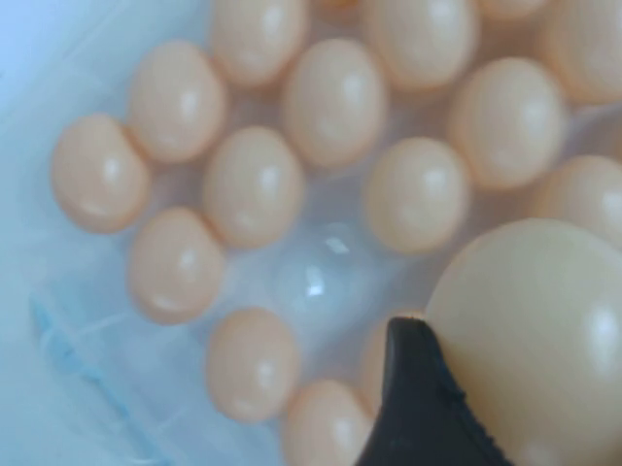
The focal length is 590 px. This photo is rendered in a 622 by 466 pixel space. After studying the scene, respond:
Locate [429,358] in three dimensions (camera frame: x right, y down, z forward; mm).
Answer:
(19, 19, 95)

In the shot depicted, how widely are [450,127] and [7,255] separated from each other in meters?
0.248

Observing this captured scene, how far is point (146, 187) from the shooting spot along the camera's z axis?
0.267 meters

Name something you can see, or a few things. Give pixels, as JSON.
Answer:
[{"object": "small peach-orange egg", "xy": [530, 340]}]

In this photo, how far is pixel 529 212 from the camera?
241 mm

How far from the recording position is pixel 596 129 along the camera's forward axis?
9.50 inches

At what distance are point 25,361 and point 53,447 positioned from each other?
0.050m

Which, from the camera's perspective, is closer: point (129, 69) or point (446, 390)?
point (446, 390)

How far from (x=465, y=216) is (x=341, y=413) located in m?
0.097

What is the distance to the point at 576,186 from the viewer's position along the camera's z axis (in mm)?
231

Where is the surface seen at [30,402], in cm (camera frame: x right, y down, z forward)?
(-15.7, 9.1, 33.1)

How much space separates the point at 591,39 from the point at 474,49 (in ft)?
0.138

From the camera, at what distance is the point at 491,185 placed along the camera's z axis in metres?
0.240

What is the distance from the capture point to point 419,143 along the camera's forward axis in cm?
23.5

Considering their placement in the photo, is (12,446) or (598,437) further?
(12,446)

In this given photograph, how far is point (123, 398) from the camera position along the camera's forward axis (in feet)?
1.052

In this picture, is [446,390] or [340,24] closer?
[446,390]

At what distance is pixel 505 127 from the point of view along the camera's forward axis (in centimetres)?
22.7
